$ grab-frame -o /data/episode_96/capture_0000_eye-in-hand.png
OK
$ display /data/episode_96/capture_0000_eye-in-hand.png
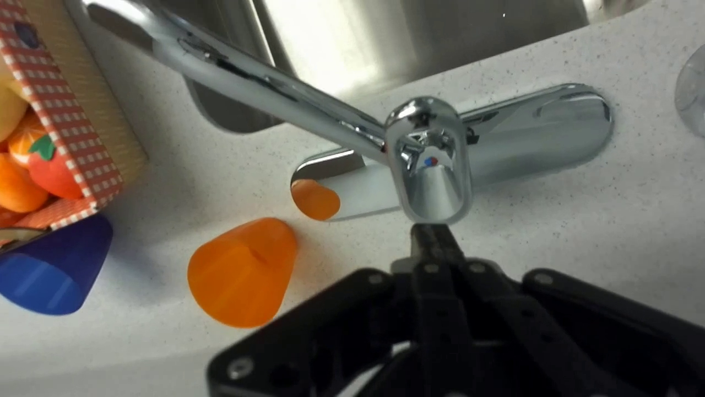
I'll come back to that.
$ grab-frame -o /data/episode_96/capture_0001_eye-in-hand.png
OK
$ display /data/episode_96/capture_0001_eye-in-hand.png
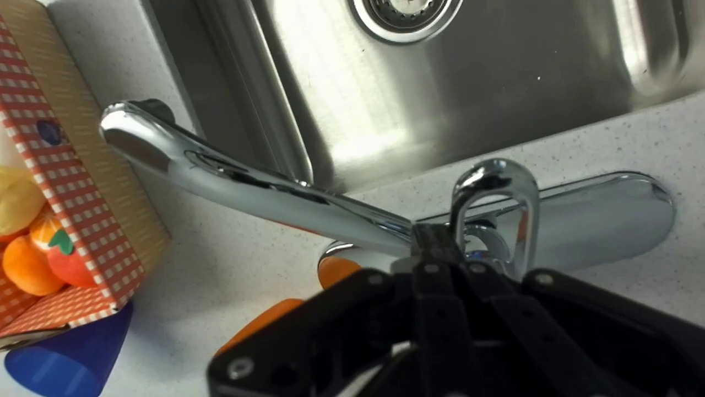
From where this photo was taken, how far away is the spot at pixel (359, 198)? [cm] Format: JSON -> {"estimate_cm": 31.9}
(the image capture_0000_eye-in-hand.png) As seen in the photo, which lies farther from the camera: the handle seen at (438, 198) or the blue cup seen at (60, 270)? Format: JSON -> {"estimate": "blue cup"}
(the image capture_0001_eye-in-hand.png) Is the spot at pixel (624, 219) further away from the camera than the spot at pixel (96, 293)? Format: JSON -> {"estimate": false}
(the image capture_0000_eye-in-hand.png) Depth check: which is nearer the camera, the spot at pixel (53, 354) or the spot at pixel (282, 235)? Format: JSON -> {"estimate": "spot at pixel (282, 235)"}
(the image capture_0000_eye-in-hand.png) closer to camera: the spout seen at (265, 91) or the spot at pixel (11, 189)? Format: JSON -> {"estimate": "spout seen at (265, 91)"}
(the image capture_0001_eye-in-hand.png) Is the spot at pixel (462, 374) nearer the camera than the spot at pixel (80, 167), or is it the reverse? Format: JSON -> {"estimate": "spot at pixel (462, 374)"}
